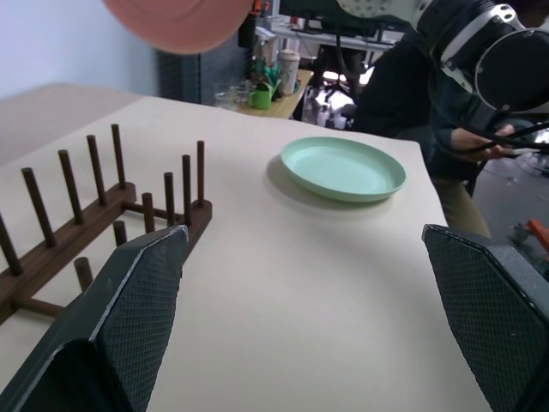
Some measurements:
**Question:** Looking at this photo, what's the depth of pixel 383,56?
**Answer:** Approx. 95.6 centimetres

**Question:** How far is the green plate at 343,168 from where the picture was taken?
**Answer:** Approx. 55.1 centimetres

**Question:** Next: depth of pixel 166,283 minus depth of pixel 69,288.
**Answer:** Approx. -20.9 centimetres

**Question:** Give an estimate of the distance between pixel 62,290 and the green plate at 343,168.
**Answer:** Approx. 41.7 centimetres

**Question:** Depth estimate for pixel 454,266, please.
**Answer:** Approx. 8.7 centimetres

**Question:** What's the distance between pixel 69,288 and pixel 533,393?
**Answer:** Approx. 32.8 centimetres

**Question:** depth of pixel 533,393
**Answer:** Approx. 6.3 centimetres

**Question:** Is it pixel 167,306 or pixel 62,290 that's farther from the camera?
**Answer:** Pixel 62,290

